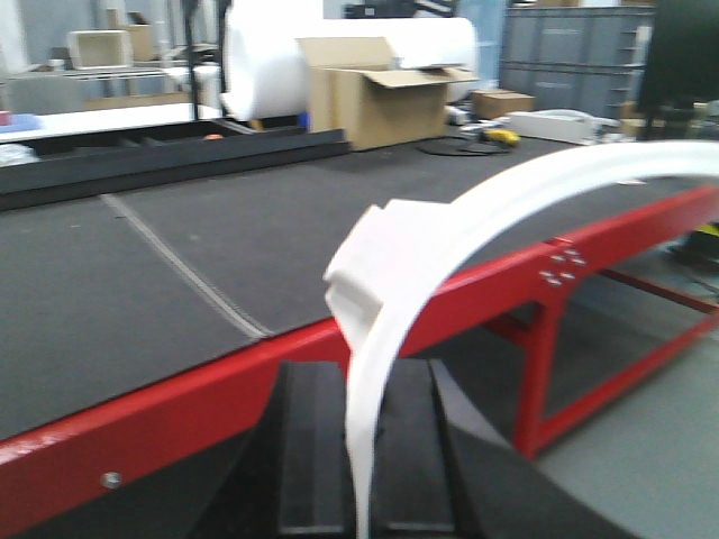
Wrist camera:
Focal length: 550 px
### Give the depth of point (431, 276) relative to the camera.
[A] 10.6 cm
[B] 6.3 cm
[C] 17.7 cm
[A] 10.6 cm

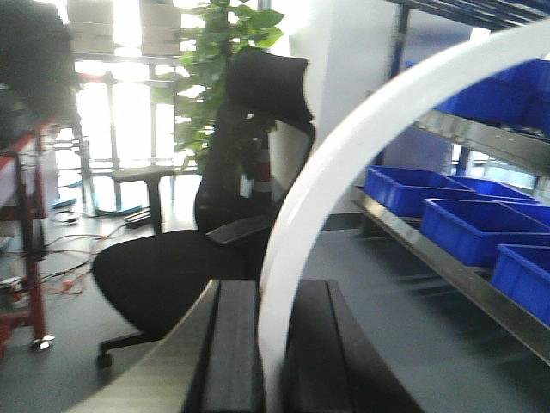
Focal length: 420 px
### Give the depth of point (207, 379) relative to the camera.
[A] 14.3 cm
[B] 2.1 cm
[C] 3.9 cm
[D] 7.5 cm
[D] 7.5 cm

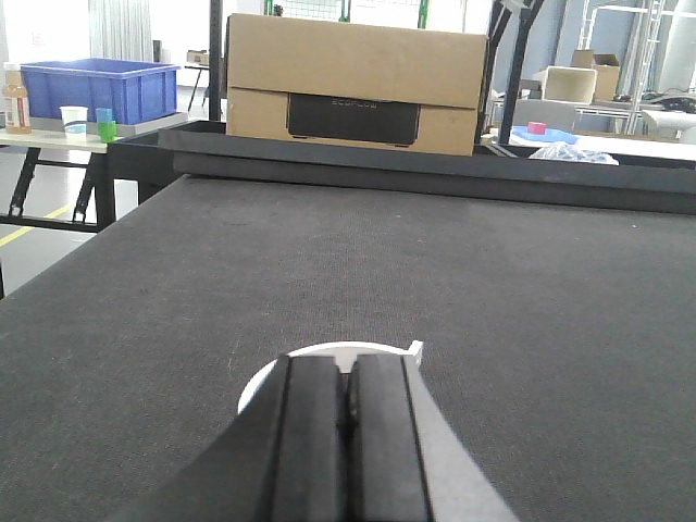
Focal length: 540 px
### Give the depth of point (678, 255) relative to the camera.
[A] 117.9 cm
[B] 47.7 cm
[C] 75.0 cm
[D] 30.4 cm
[C] 75.0 cm

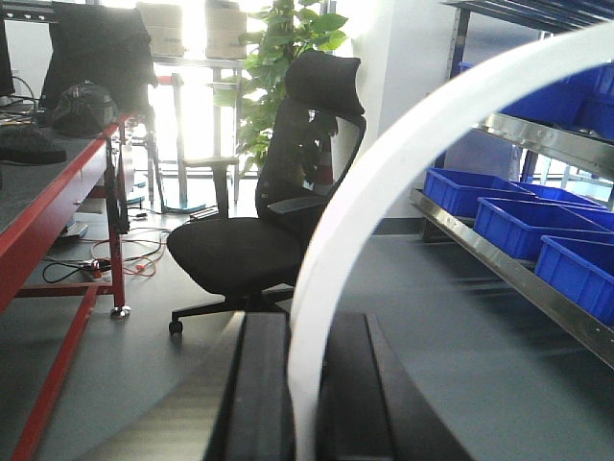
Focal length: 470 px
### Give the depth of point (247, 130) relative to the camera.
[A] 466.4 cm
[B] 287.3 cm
[B] 287.3 cm

